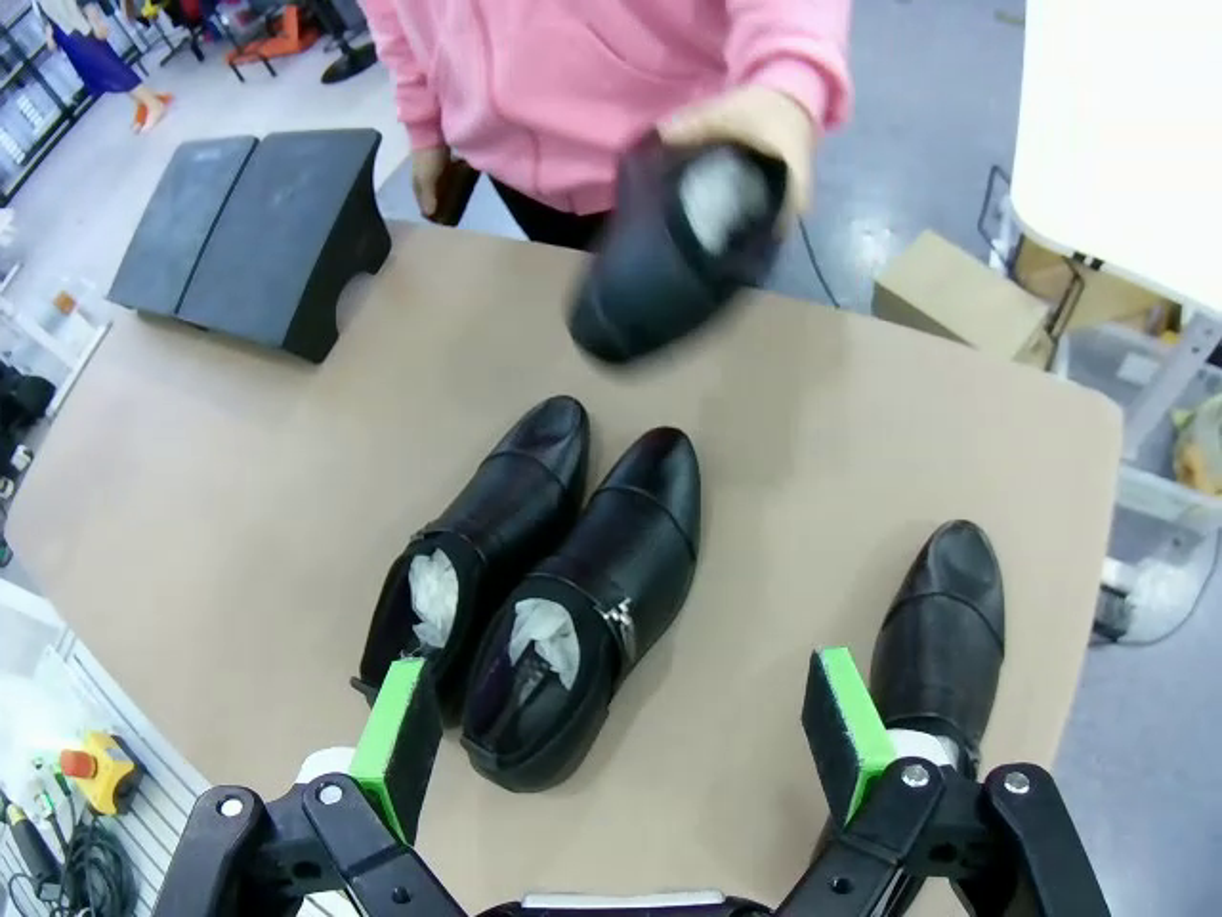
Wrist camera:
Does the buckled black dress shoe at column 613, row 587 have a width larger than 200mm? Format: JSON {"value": false}
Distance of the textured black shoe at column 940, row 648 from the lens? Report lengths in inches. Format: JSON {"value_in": 14.6}
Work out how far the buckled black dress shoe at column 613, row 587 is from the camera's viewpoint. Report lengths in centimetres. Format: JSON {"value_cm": 41.5}
